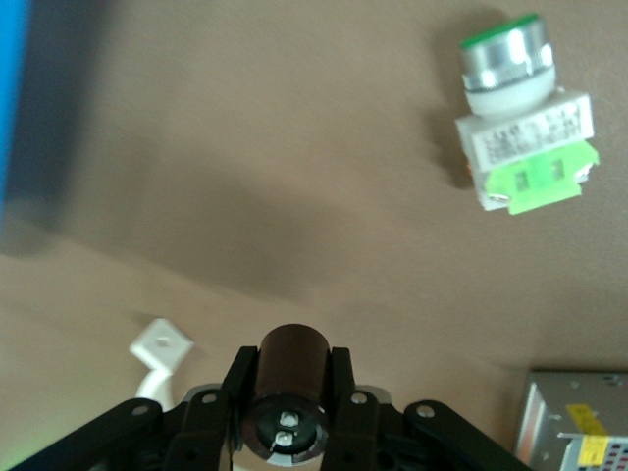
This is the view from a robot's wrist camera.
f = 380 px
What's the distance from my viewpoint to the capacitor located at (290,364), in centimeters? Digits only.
13.5
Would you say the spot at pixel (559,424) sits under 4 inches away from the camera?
no
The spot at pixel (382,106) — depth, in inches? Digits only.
6.1
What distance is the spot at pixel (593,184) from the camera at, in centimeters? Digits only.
15.8
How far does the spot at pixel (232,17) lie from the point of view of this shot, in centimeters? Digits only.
14.6
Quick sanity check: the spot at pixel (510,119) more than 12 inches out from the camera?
no
